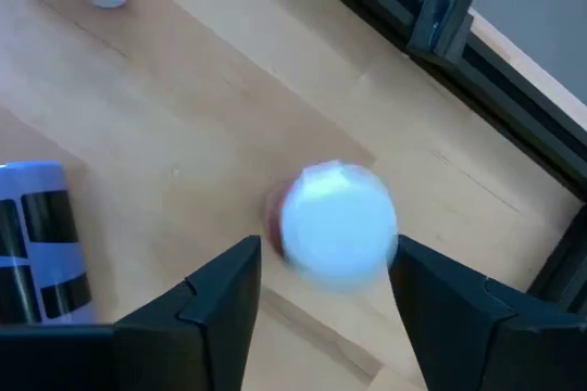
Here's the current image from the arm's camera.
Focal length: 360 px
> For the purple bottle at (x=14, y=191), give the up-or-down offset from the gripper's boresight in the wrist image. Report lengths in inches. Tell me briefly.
0.4 inches up in the wrist view.
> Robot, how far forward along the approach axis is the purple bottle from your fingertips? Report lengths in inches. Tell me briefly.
Still 1.2 inches.
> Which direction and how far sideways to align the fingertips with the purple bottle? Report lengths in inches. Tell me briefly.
Just about 4.7 inches left.
